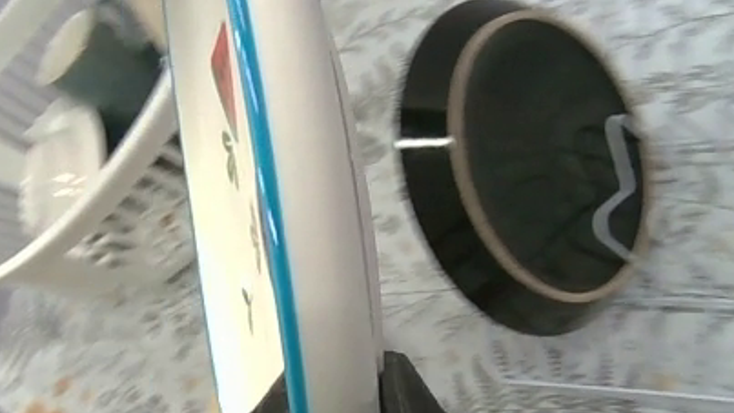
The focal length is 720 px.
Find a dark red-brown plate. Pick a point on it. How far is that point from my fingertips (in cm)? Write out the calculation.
Where the fingertips would meet: pixel (351, 369), depth ≈ 14.9 cm
Dark red-brown plate: pixel (540, 181), depth ≈ 40.8 cm
Forward = object depth - fingertip depth = 40.8 - 14.9 = 25.9 cm
Right of the fingertips ≈ 10.5 cm
Down from the fingertips ≈ -7.4 cm
Total distance = √(forward² + right² + down²) = √(25.9² + 10.5² + (-7.4)²) = 28.9 cm
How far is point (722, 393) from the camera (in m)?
0.421
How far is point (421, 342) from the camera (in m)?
0.539
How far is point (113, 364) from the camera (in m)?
0.719
